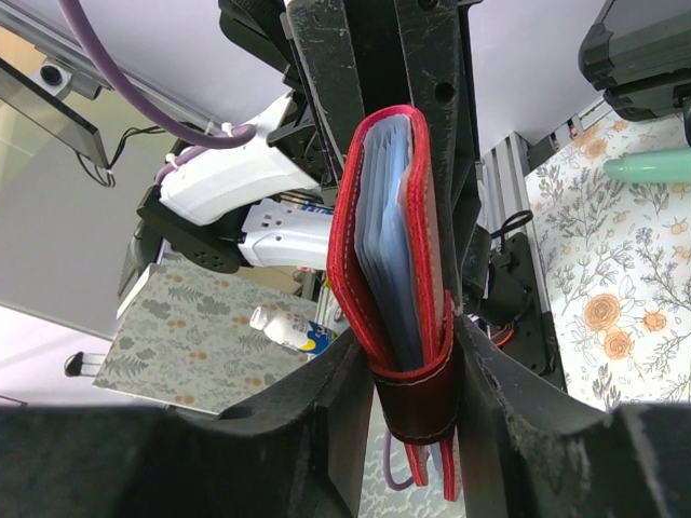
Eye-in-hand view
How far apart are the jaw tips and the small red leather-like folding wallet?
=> Something like 0.040 meters.
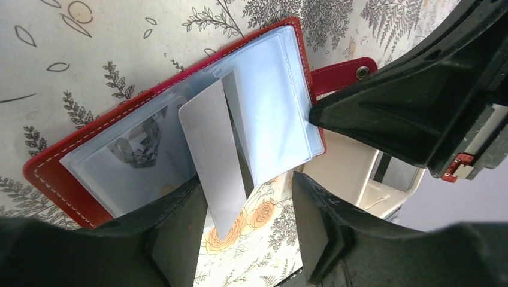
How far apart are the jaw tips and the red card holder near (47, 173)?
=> Something like 0.094 meters.
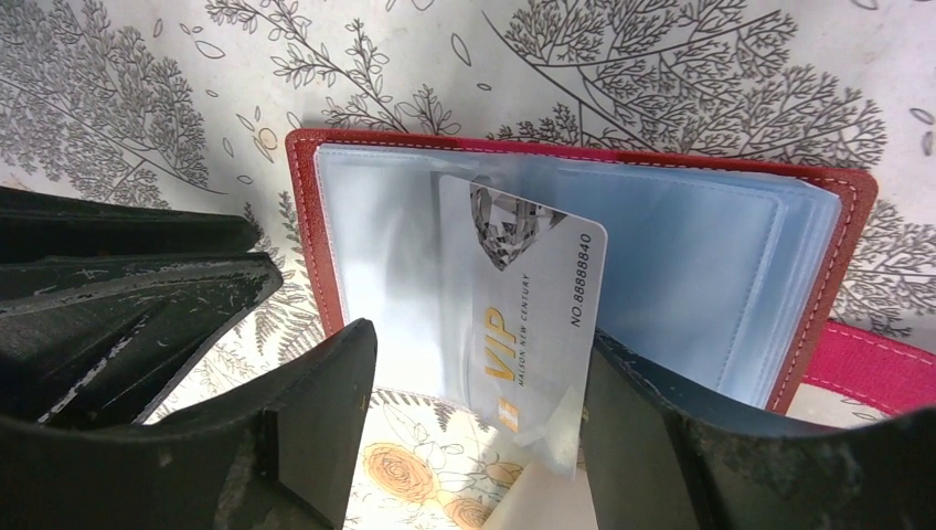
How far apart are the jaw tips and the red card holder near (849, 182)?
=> Something like 0.105 meters.
